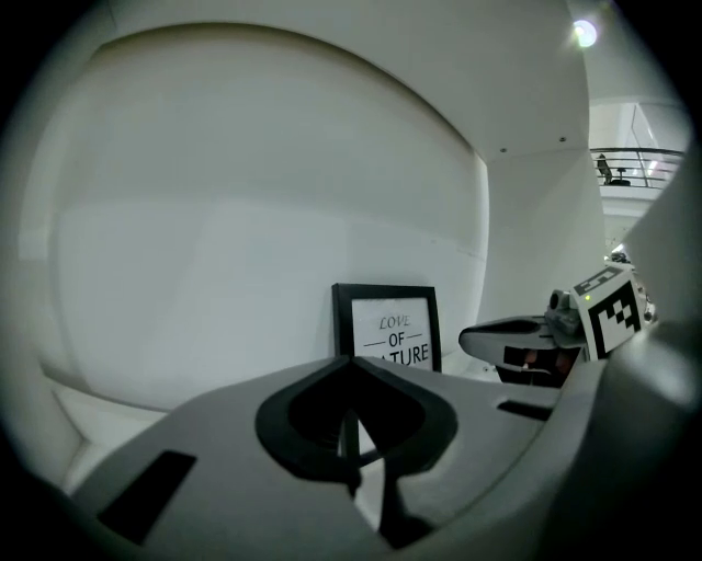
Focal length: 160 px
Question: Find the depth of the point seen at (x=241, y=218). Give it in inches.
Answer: About 4.6 inches.

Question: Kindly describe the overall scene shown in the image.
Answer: The view is a wide-angle one, with a grey and black gripper in the foreground and plain white surfaces behind it. A framed text print stands near the centre, and a second grey device bearing a cube with black-and-white markers is visible on the right. Beyond the enclosure, at the upper right, there is a railing with a chair behind it and a bright light above.

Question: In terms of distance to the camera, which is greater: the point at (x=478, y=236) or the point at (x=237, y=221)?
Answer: The point at (x=478, y=236).

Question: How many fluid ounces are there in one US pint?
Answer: There are 16 US fluid ounces in one US liquid pint.

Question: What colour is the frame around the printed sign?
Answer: The frame around the printed sign is black.

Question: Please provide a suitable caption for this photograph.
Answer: A wrist-mounted camera looks past a gripper towards a framed print standing in a white enclosure.

